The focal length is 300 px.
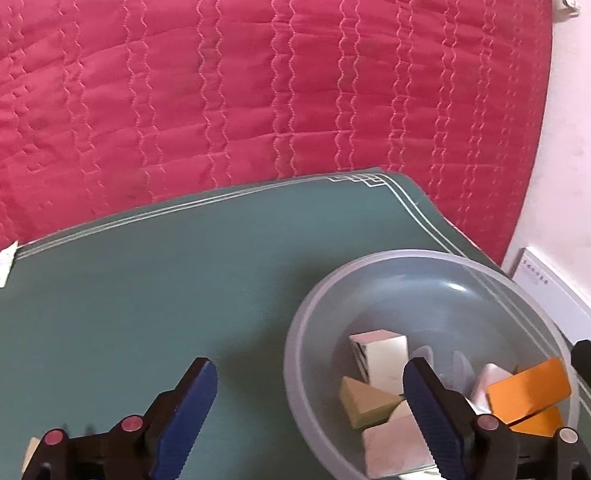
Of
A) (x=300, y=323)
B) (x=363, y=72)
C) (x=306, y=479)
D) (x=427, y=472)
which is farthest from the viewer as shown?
(x=363, y=72)

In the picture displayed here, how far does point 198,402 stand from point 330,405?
10.7cm

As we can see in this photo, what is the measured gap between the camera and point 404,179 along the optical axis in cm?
43.1

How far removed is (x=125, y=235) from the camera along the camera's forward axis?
359mm

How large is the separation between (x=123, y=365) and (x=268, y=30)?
425 mm

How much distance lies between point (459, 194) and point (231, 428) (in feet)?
2.018

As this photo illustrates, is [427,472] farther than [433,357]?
No

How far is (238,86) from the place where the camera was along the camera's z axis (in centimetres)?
38.1

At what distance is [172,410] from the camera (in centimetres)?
7.2

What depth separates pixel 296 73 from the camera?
390 mm

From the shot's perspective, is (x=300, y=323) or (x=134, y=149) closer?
(x=300, y=323)

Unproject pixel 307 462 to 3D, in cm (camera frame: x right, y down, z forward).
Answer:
(0.6, 13.6, 15.0)

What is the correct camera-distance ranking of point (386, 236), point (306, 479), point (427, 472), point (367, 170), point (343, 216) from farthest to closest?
point (367, 170) > point (343, 216) > point (386, 236) > point (306, 479) > point (427, 472)

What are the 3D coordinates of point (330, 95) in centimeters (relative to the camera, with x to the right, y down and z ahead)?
(4.9, -22.0, 42.2)

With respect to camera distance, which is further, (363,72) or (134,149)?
(363,72)

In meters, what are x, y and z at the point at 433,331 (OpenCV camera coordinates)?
(0.115, 0.074, 0.226)

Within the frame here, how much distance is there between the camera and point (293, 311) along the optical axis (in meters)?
0.256

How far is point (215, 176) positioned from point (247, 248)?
167 millimetres

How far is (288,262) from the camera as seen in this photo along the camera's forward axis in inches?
12.13

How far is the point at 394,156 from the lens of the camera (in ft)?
1.647

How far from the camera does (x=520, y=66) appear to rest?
1.464 feet

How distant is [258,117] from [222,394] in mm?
363

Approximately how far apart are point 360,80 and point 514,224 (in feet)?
2.025
